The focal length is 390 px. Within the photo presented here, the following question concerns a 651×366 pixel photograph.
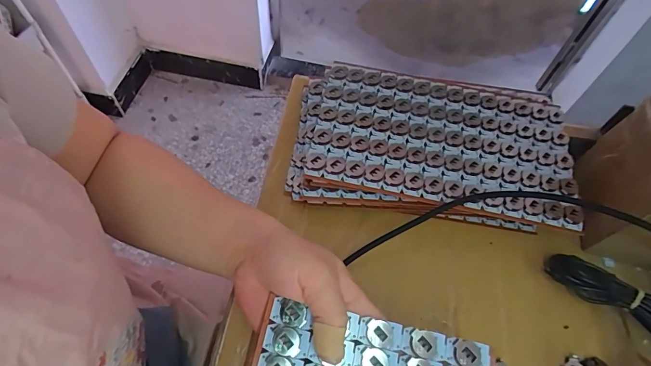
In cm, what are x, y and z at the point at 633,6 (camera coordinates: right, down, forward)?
(82.8, -47.6, 104.0)

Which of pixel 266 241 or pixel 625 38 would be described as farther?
pixel 625 38

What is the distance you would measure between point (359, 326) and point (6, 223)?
20.9cm

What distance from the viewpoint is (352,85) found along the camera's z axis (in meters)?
0.407

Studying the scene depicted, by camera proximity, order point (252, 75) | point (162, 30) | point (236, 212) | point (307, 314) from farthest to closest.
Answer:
1. point (252, 75)
2. point (162, 30)
3. point (236, 212)
4. point (307, 314)

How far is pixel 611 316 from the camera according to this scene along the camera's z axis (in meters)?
0.336

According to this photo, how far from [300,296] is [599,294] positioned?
257 mm

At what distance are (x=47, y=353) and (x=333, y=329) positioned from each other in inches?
5.80

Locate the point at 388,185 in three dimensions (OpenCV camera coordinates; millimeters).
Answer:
(56, 2, 344)

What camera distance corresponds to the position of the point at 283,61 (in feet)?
5.121

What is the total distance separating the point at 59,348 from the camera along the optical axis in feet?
0.626

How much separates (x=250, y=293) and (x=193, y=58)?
1366 mm

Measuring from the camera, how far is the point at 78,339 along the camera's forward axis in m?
0.202

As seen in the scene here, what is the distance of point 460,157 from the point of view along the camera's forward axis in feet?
1.198

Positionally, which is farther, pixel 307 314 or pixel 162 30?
pixel 162 30

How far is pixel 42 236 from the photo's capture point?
20.7cm

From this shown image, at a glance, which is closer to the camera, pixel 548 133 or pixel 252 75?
pixel 548 133

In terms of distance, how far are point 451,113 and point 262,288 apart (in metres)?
0.254

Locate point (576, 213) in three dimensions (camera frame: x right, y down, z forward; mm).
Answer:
(222, 27, 343)

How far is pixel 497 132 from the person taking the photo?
38.5 centimetres

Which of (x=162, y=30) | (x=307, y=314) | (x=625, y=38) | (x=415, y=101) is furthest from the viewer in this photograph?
(x=162, y=30)

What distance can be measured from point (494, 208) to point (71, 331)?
1.040 ft

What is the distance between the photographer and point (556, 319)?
1.103ft
